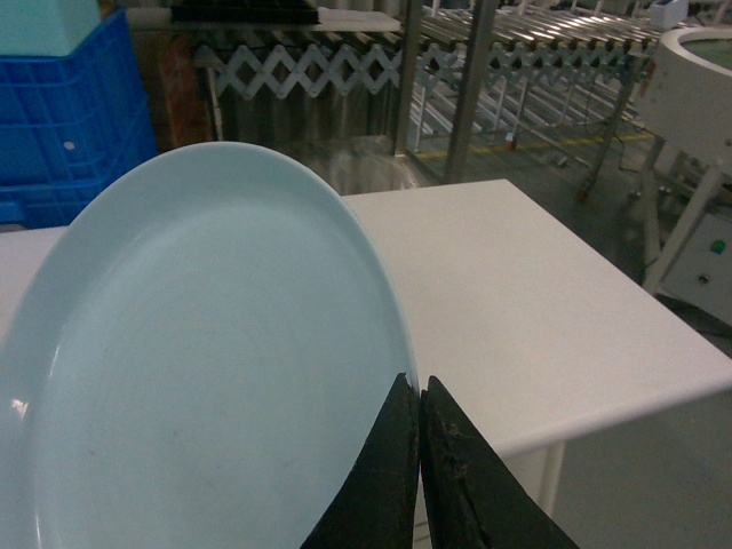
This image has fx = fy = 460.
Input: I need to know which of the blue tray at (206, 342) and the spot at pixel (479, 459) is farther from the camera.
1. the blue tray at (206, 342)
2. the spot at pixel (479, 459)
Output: 1
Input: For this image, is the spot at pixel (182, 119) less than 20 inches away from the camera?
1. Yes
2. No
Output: 2
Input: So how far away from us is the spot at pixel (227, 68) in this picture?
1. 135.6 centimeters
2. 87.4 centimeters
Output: 1
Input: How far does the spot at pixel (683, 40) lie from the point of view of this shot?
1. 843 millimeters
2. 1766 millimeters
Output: 2
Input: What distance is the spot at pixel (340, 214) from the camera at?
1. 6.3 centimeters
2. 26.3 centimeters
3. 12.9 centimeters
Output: 3
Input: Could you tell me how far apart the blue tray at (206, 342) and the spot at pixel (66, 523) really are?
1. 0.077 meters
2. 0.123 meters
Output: 1
